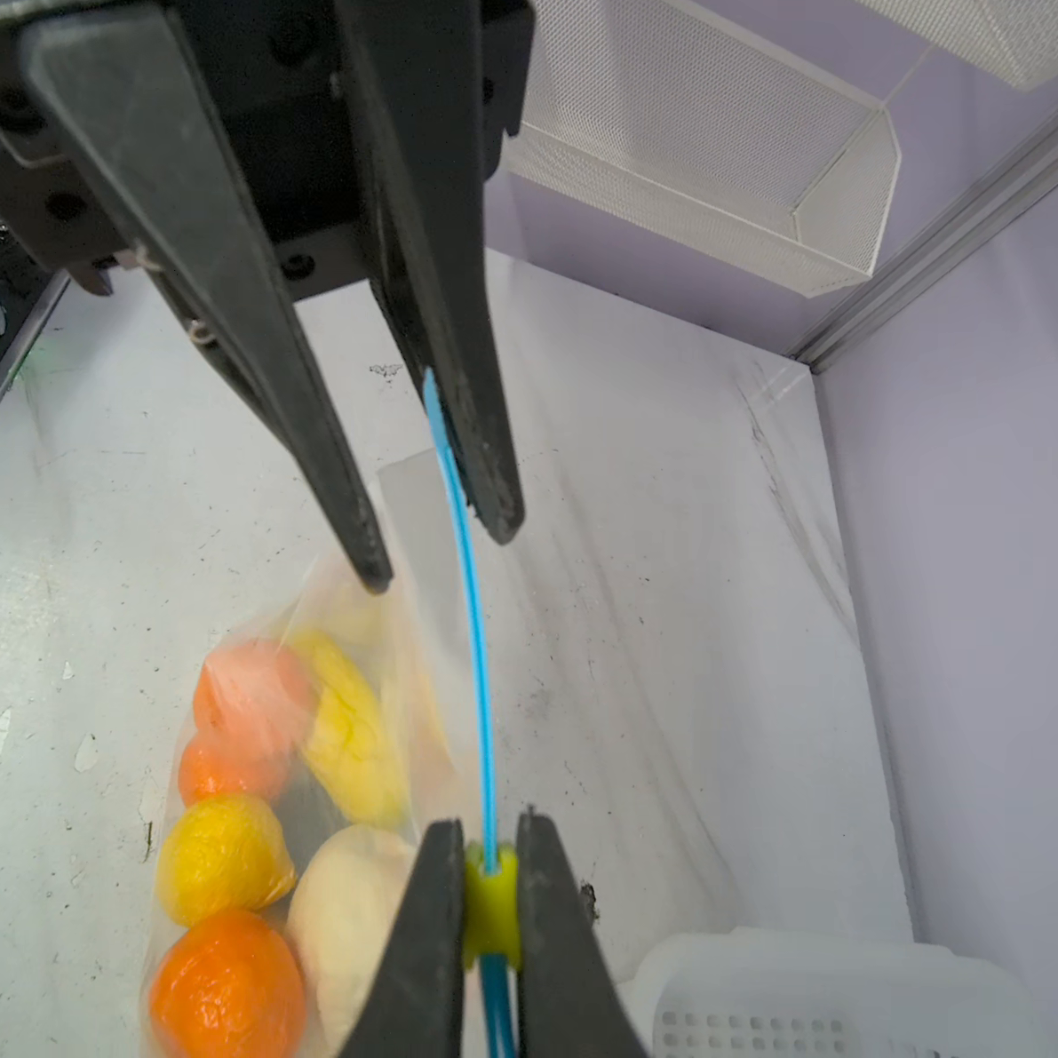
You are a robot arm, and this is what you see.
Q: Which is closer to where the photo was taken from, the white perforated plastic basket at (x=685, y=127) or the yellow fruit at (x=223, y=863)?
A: I'd say the yellow fruit.
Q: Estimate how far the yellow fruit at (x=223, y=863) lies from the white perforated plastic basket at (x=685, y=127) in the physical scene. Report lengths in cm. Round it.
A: Roughly 58 cm.
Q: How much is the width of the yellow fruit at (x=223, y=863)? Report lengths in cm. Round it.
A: About 6 cm.
